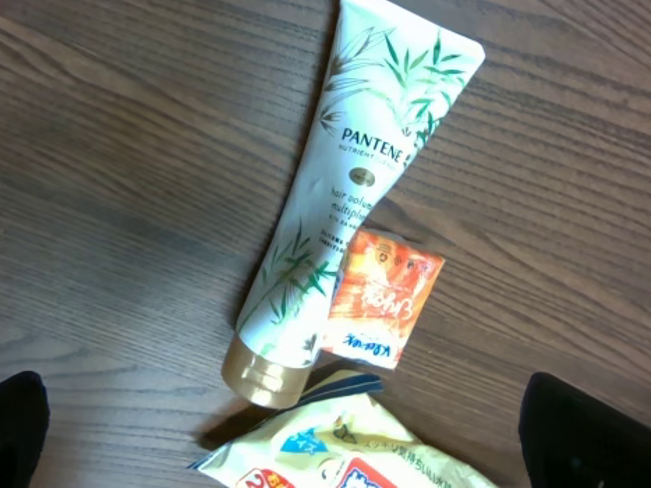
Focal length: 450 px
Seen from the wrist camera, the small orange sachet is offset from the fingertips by 6.1 cm to the right.
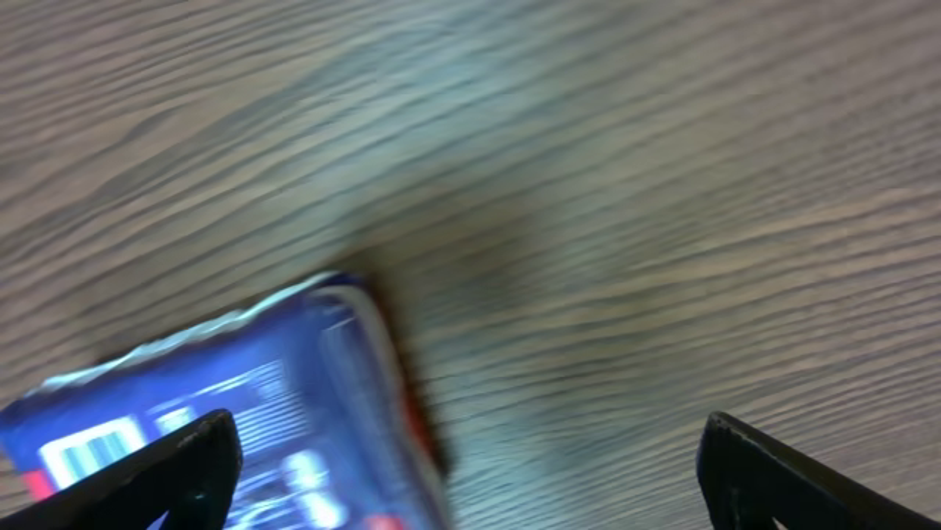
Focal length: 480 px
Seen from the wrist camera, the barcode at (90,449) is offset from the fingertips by 12.3 cm to the left.
